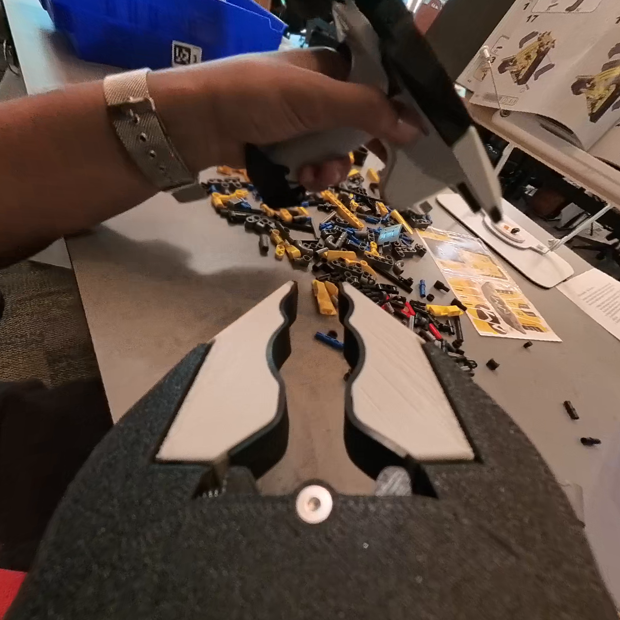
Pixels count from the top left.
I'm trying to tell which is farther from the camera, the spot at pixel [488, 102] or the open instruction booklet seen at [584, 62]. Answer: spot at pixel [488, 102]
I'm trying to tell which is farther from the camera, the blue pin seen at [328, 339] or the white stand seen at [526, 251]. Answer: white stand
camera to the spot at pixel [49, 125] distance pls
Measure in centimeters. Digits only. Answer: 17.1
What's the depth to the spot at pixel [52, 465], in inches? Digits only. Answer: 8.5
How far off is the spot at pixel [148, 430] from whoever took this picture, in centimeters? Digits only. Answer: 7.0
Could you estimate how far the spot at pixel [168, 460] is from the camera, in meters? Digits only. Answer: 0.064
